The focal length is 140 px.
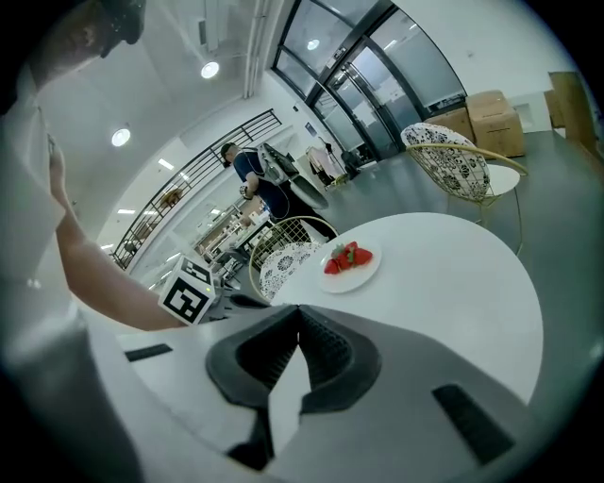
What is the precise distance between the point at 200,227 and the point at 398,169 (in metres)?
5.269

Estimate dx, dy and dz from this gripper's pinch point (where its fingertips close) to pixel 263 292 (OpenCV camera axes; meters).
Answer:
(-0.184, 0.223, 0.595)

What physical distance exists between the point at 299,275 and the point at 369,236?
20.8 centimetres

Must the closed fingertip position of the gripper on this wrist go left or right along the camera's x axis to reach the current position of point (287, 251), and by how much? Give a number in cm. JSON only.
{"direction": "left", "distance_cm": 7.3}

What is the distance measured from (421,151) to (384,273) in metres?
0.525

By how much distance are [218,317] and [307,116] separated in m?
4.773

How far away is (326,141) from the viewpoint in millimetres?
3548

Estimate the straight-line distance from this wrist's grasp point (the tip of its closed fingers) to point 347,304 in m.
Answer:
0.148

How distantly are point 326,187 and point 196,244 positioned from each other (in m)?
4.500

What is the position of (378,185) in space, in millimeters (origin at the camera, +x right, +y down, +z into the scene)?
(1371, -955, 2232)

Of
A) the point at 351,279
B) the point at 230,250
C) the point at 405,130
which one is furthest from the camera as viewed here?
the point at 230,250

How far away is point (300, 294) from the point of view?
31.8 cm

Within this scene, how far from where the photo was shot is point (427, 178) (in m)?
1.399

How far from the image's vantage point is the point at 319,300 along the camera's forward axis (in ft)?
0.872

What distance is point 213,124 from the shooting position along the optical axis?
3.434 meters

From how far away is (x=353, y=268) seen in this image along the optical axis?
0.871 ft

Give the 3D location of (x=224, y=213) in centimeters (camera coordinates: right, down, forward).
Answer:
(-237.9, -81.1, 409.0)

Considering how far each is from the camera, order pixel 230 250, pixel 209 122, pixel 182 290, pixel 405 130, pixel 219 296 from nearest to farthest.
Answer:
pixel 182 290, pixel 219 296, pixel 405 130, pixel 230 250, pixel 209 122

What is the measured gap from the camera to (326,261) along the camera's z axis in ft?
1.155

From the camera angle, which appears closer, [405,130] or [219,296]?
[219,296]

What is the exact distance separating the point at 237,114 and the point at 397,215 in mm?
5762

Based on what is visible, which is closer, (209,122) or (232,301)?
(232,301)

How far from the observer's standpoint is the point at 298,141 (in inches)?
171.04

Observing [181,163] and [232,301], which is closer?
[232,301]

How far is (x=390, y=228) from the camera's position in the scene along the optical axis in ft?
0.921

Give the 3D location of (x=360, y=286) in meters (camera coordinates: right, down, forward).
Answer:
(0.103, 0.080, 0.227)

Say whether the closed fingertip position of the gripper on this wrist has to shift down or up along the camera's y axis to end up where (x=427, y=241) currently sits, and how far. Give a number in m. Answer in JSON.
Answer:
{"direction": "up", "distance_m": 0.049}
